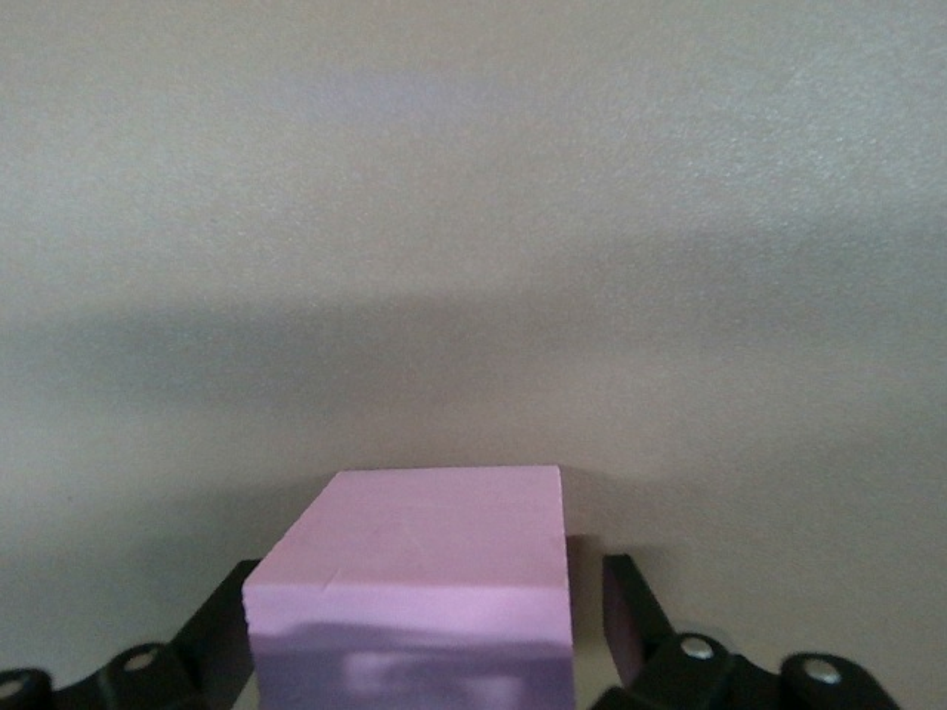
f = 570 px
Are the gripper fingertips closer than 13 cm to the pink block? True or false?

True.

